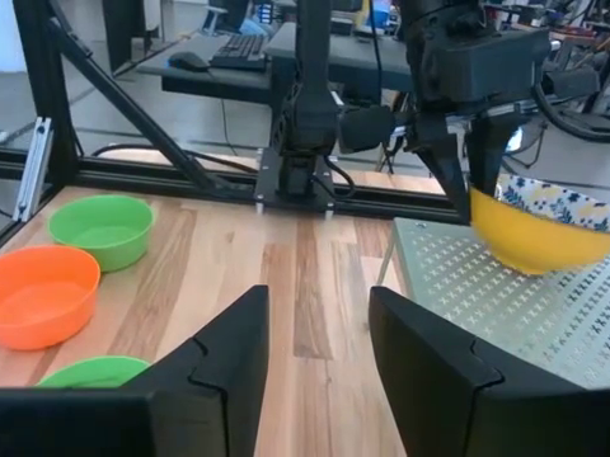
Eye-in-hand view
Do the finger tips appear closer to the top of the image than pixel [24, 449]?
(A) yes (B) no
A
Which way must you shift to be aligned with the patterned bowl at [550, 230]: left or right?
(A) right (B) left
A
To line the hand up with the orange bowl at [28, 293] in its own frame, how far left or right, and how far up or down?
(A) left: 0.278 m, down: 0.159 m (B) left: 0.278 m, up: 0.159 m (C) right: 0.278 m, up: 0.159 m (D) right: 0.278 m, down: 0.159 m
A
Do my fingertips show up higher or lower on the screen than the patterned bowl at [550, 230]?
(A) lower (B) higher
A
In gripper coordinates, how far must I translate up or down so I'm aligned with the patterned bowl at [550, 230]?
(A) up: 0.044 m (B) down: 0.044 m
B
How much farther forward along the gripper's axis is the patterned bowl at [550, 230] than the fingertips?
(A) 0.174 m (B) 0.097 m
A
